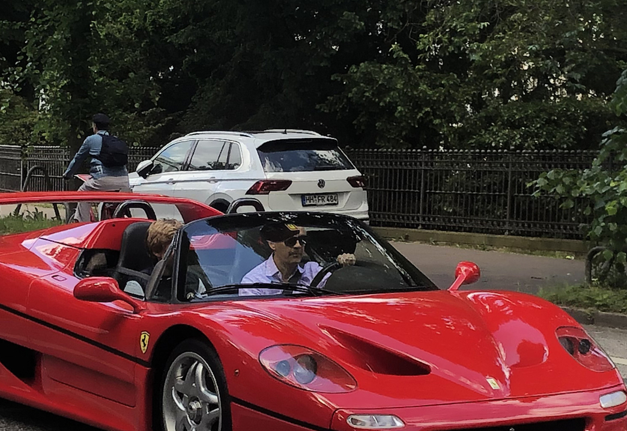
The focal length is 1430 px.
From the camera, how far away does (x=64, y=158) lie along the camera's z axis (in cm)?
2733

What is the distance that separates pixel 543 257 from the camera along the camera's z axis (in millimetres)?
19570

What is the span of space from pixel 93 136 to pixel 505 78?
885 cm

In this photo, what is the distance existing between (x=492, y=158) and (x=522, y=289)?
6.92 meters

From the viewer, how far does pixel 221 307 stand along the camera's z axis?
630 cm

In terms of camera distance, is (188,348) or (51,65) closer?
(188,348)

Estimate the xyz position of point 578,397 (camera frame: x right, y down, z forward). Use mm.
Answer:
(1072, 730, 5886)

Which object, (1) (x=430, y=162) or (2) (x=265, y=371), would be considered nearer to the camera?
(2) (x=265, y=371)

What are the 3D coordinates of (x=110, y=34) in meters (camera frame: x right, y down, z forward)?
(-4.68, -4.17, 32.63)

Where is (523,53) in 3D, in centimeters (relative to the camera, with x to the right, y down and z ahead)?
(324, -251, 2200)

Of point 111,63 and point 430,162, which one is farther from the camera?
point 111,63

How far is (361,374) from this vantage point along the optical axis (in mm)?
5682

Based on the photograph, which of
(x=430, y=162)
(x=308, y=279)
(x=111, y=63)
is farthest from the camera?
(x=111, y=63)

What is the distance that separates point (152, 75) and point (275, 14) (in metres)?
6.33

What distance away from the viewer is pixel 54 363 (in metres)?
7.13

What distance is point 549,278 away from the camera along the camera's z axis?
53.9ft

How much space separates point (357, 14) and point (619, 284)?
13834 millimetres

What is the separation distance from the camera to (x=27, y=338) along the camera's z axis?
7.30 meters

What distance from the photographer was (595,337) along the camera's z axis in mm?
11981

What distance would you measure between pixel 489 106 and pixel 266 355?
61.1 ft

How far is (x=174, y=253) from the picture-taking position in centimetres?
676

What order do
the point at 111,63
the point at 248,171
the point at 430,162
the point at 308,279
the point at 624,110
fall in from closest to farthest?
the point at 308,279
the point at 624,110
the point at 248,171
the point at 430,162
the point at 111,63

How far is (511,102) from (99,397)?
699 inches
